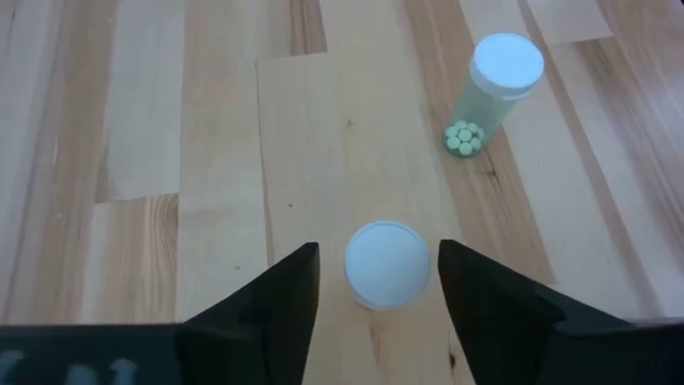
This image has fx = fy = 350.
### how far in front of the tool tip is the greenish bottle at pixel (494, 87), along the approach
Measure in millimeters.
Around 40 millimeters to go.

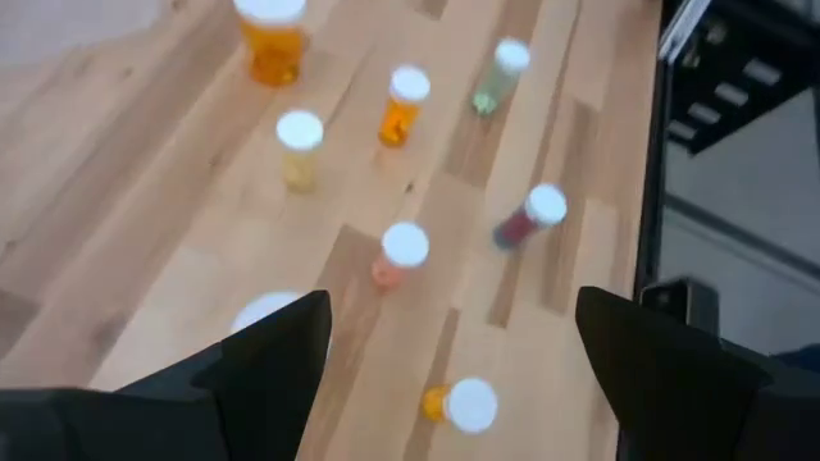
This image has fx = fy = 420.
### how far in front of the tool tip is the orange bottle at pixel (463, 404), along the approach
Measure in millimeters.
Around 71 millimeters to go.

